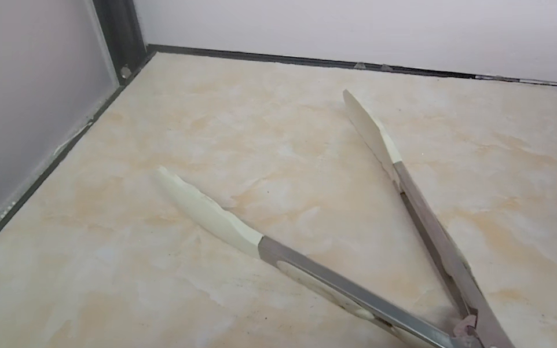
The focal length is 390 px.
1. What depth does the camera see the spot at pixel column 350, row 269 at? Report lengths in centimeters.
22.0
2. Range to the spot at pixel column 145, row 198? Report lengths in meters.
0.265
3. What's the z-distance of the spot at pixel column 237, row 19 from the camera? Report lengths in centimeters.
44.2
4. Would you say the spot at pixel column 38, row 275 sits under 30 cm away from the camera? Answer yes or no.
Yes.
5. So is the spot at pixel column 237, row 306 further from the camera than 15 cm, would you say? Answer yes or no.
Yes.
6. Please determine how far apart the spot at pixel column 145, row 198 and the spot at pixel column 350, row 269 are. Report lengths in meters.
0.144
